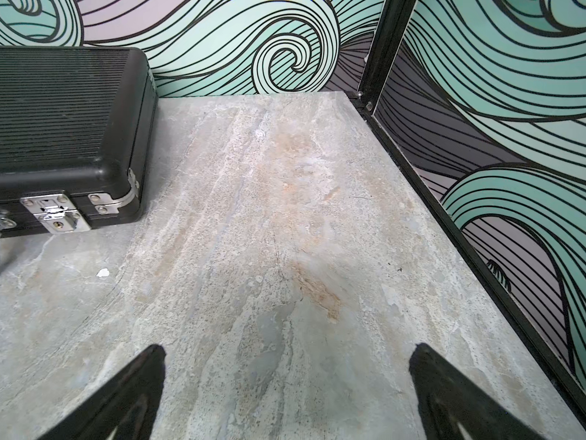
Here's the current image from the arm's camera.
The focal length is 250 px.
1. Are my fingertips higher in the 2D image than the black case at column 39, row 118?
no
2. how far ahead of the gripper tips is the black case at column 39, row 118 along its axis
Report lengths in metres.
about 0.149m
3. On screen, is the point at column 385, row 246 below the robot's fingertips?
no
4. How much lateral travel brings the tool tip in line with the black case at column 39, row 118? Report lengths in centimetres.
left by 19.9cm
